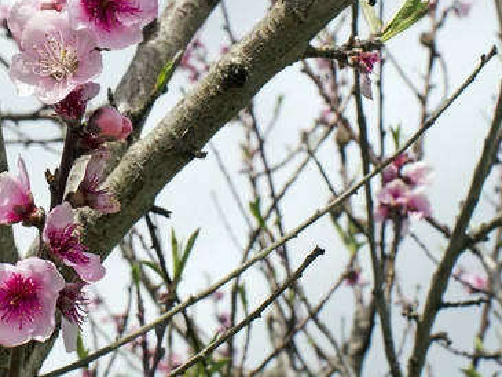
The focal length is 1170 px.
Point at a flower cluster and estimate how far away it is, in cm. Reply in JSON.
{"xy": [36, 277], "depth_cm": 38.0}
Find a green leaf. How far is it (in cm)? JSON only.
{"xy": [407, 13], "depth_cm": 49.7}
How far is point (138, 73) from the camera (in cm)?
61.0
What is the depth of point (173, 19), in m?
0.65
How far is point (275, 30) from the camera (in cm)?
45.1
